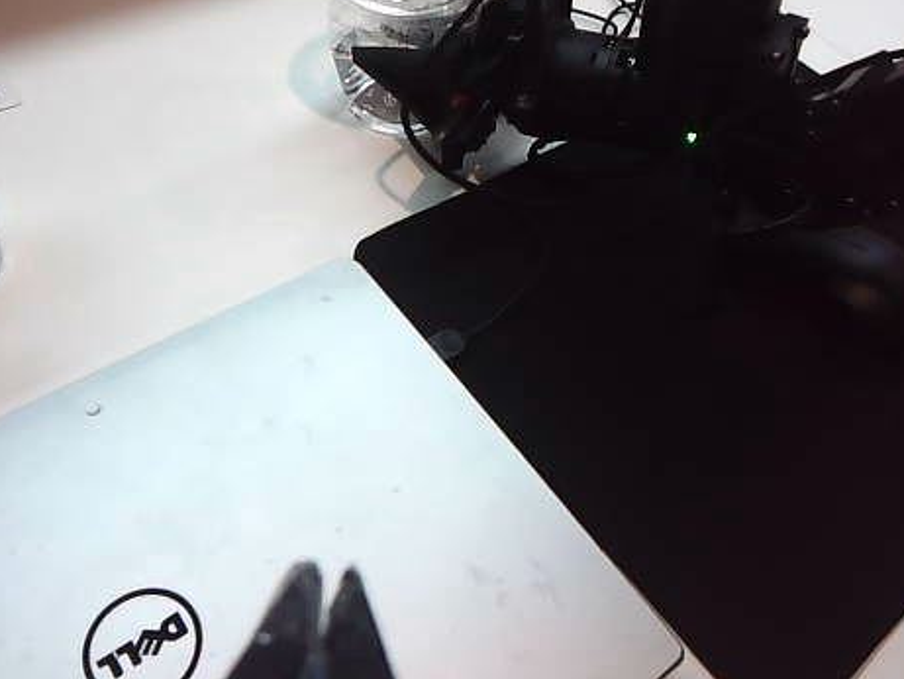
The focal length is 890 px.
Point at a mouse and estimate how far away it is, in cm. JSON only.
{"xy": [857, 281], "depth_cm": 45.1}
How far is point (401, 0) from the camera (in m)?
0.467
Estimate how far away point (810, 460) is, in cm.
41.1
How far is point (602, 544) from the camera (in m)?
0.374
